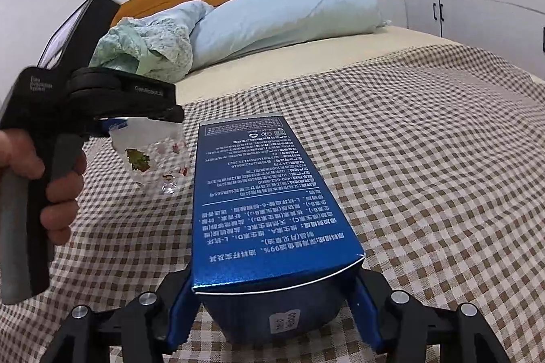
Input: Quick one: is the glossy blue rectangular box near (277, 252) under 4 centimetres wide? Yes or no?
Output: No
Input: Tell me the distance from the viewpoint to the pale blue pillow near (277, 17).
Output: 80.6 centimetres
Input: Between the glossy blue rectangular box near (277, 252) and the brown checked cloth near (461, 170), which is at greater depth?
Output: The brown checked cloth
